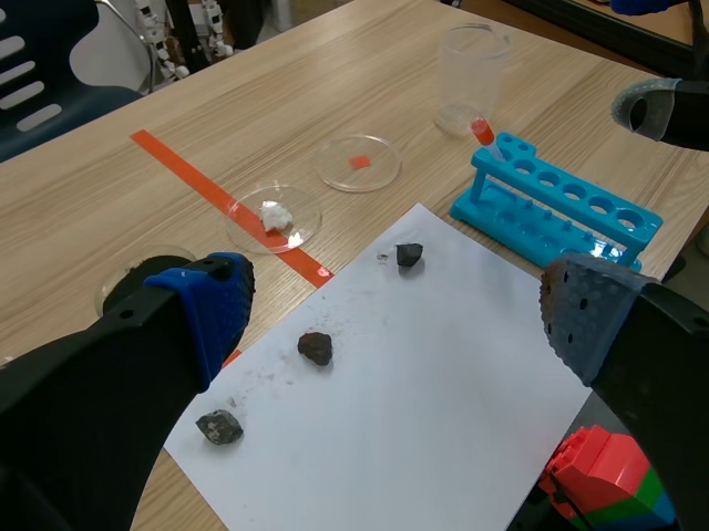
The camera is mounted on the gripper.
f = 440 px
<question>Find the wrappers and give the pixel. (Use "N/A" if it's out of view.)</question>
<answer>N/A</answer>
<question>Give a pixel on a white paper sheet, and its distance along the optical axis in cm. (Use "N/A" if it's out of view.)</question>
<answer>(443, 387), 31.7 cm</answer>
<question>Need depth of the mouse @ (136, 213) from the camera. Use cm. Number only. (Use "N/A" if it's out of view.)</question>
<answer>N/A</answer>
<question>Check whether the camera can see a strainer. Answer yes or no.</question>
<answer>no</answer>
